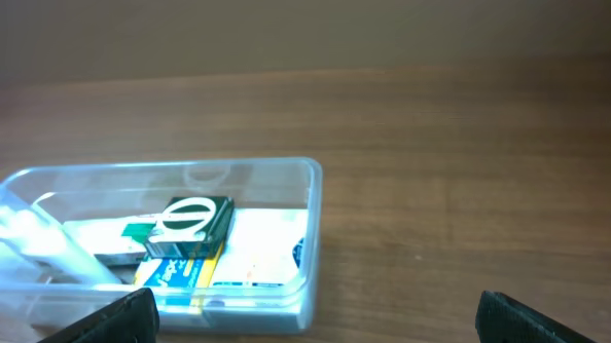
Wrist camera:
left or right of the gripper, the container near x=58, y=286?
Left.
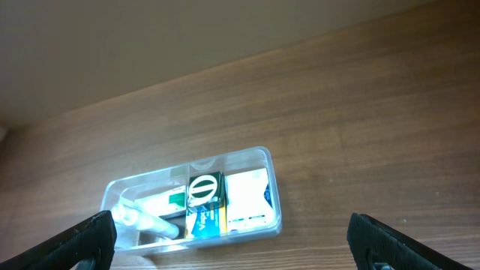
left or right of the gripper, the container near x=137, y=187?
Left.
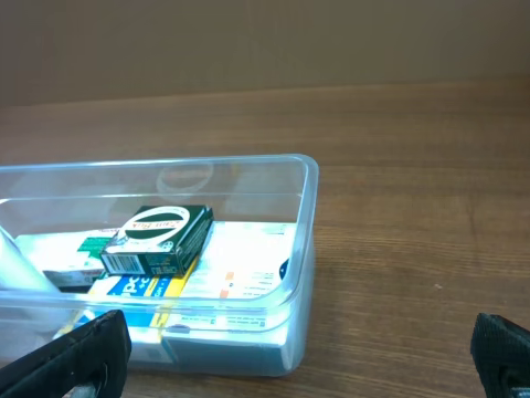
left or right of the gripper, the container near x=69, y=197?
Left.
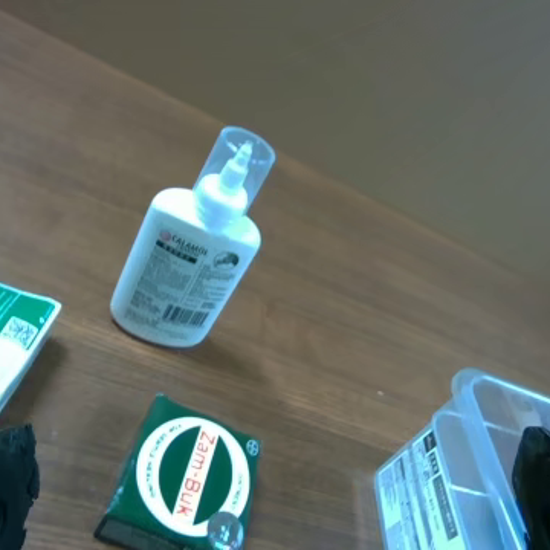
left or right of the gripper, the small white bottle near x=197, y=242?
Left.
